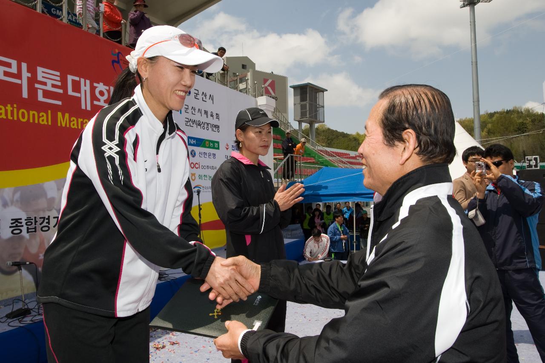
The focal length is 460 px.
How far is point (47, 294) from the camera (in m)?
1.138
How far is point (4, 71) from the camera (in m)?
2.814
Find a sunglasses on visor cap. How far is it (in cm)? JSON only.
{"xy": [182, 41], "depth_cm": 134.9}
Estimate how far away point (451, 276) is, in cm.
87.0
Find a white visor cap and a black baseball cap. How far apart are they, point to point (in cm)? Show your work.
White visor cap: pixel (173, 49), depth ≈ 131.4 cm
Black baseball cap: pixel (254, 118), depth ≈ 194.3 cm
Offset in the image plane ≈ 23.5 cm
Depth offset = 194.3 - 131.4 = 62.9 cm
Straight-line distance = √(offset in the image plane² + depth offset²) = √(23.5² + 62.9²) = 67.1 cm
